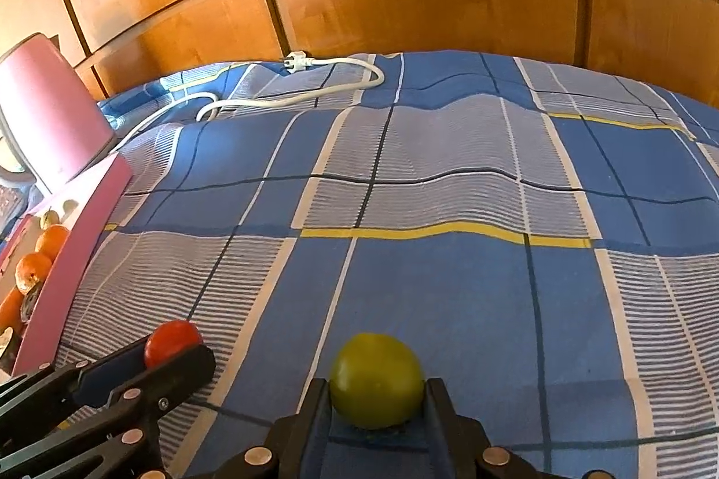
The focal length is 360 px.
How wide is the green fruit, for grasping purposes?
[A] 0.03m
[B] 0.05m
A
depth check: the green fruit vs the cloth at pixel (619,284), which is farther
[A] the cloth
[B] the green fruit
A
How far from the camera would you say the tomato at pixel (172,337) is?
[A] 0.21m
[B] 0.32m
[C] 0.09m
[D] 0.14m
D
